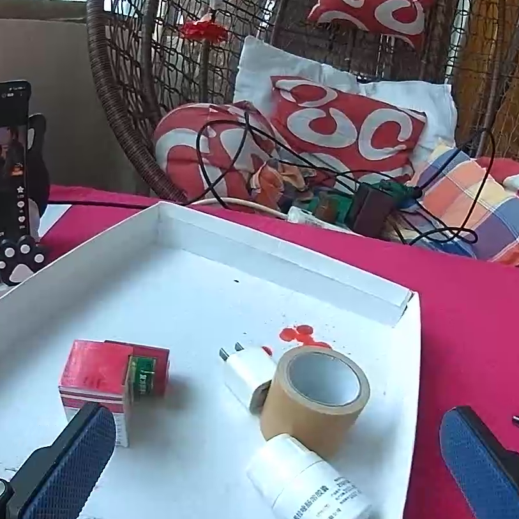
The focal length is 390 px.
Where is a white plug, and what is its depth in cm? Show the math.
Location: (248, 373)
Opposite edges: (229, 389), (267, 355)
Span in the image = sqrt((267 - 229)^2 + (389 - 355)^2) = 51 px
Real span ≈ 3.1 cm
Distance = focal length * real span / span in the image = 390 * 3.1 / 51 = 23.7 cm
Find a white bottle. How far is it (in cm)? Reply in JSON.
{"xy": [311, 491], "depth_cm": 16.0}
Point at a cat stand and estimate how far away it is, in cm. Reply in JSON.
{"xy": [20, 262], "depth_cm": 25.2}
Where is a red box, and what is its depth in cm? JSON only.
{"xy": [94, 380], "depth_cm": 16.6}
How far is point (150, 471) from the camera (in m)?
0.184
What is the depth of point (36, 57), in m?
0.466
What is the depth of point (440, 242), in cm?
58.2
